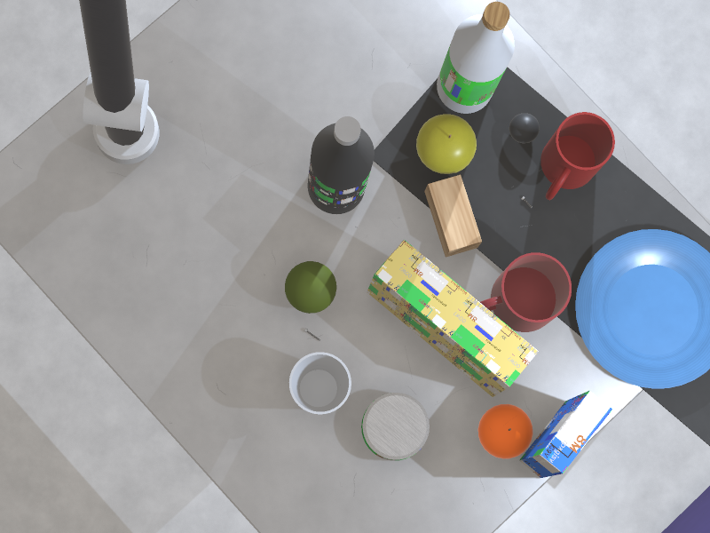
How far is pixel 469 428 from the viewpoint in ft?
6.781

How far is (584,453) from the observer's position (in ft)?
9.694

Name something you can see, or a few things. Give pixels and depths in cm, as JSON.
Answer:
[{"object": "bottle", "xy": [477, 59], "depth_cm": 192.9}, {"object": "box", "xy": [565, 434], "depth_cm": 191.4}]

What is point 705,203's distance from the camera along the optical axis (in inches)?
119.87

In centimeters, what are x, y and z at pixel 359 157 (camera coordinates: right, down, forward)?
(0.6, -12.8, 189.1)

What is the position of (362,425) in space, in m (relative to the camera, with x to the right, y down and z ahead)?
(0.010, 0.201, 2.030)

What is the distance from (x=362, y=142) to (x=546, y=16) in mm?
1295

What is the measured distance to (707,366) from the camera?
2079 millimetres

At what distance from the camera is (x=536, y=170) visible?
212.5 centimetres

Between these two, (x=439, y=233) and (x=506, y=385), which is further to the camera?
(x=439, y=233)

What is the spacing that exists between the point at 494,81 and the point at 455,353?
34.2cm

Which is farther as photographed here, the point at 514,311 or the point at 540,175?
the point at 540,175

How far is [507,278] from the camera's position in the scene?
2095mm

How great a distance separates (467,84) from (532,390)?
0.405 meters

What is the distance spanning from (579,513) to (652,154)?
694 millimetres

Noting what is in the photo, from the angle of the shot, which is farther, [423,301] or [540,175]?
[540,175]

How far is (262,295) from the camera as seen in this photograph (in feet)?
6.826

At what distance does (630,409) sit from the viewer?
2973 mm
